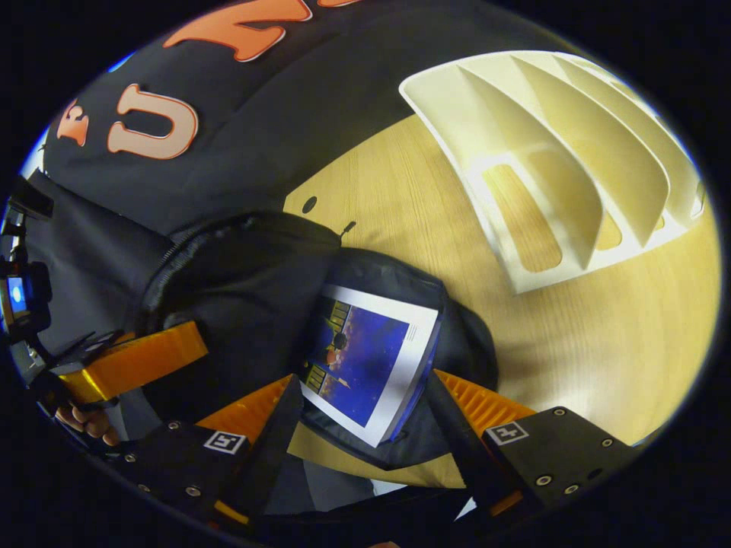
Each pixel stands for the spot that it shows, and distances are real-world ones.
Say how far the point at (x=426, y=202) is from the point at (x=559, y=298).

23.8 cm.

Say how far the point at (x=206, y=174) is from the point at (x=433, y=198).

63.9 cm.

Say how far the point at (x=416, y=192) is from the point at (x=268, y=172).

47.1 cm.

From this vantage point, how far off is the point at (x=268, y=172)?

61.0 cm.

Find the depth of the point at (x=474, y=431).

7.3 cm.

